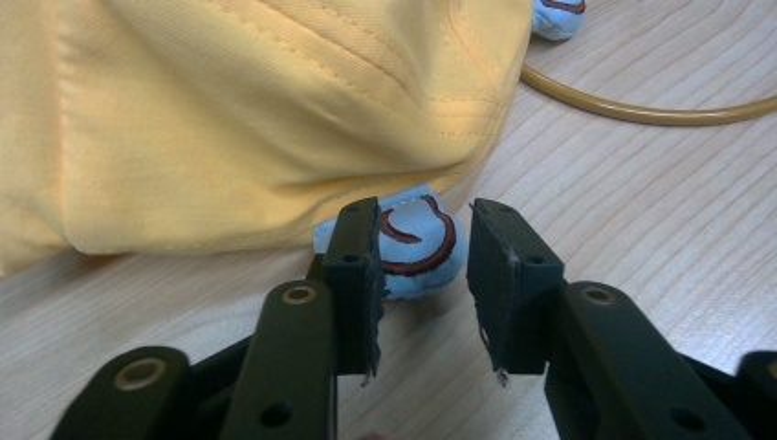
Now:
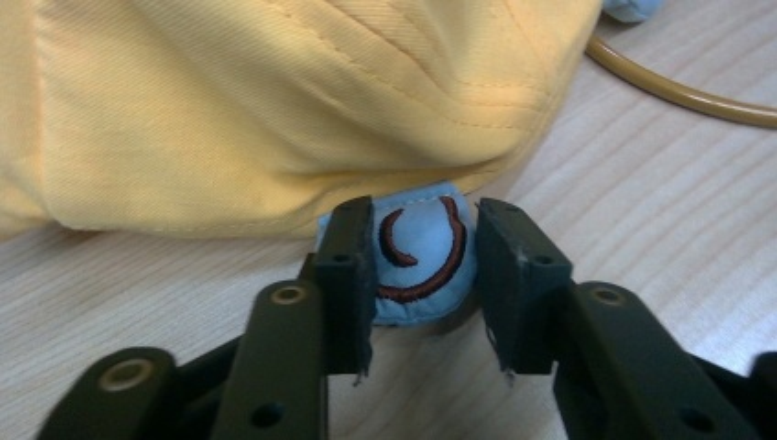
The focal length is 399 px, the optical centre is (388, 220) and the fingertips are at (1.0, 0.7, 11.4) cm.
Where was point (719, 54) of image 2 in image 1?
[608, 65]
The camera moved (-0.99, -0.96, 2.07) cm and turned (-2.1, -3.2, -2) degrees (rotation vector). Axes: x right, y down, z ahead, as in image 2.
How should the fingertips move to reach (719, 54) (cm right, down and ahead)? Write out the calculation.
Same point in image 1: (608, 65)
Lens distortion: small
With the camera's turn undone = (608, 65) rotated by (2.1, 3.2, 2) degrees = (648, 51)
Parallax in x = 648 - 719 = -71 px
Pixels from centre = 648 - 388 = 260 px
Depth = (focal length × move right - pixels from centre × move ahead) / parallax = (399 × (-0.99) - 260 × 2.07) / (-71) = (-395.01 - 538.2) / (-71) = -933.21 / (-71) = 13.1 cm
Right of the camera = (x - centre x) × depth / focal length = (719 - 388) × 13.1 / 399 = 10.9 cm
Down from the camera = (y - centre y) × depth / focal length = (54 - 220) × 13.1 / 399 = -5.5 cm
From the fingertips = (right, down, depth) - fingertips = (10.9, -5.5, 13.1) - (1.0, 0.7, 11.4) = (9.9, -6.2, 1.7) cm
Would closing now pinch that exact spot? no
